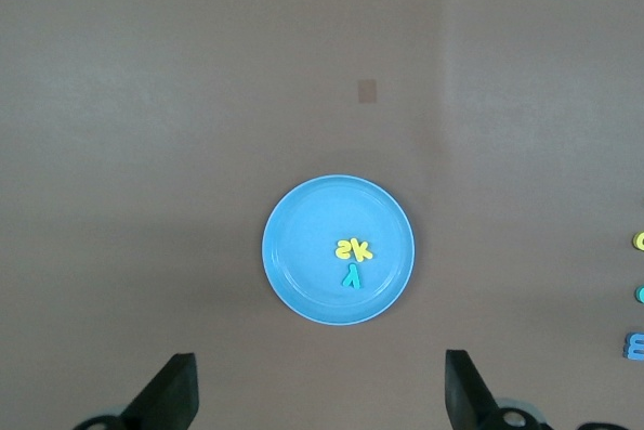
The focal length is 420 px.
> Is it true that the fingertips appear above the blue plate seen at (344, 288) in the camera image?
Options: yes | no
no
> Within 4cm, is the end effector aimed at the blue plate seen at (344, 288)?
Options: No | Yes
No
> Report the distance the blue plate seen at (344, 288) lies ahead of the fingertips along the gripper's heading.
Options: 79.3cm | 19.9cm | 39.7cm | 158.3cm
39.7cm
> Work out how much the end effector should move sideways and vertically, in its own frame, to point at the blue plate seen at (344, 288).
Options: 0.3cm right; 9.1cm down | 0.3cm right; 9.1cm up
0.3cm right; 9.1cm down
